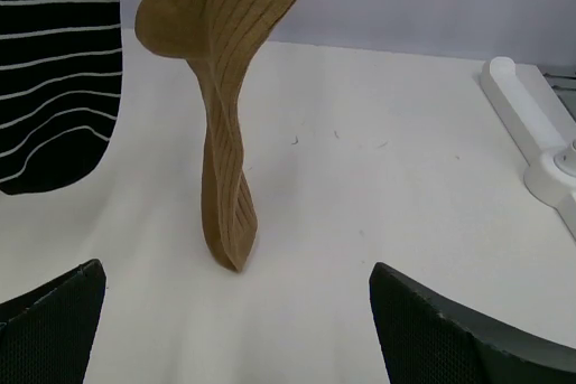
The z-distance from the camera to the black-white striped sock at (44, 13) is 17 centimeters.
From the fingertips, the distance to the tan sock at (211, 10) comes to 12 centimeters.
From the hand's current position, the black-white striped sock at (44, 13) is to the left.
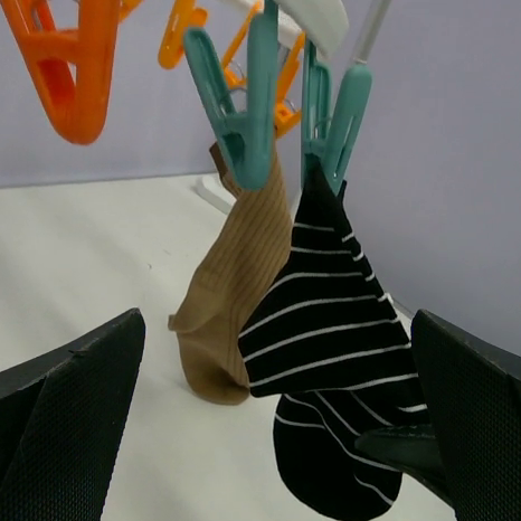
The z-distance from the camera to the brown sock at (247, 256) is 31 centimeters.
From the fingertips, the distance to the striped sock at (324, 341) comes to 4 centimeters.
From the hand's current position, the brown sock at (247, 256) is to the left.
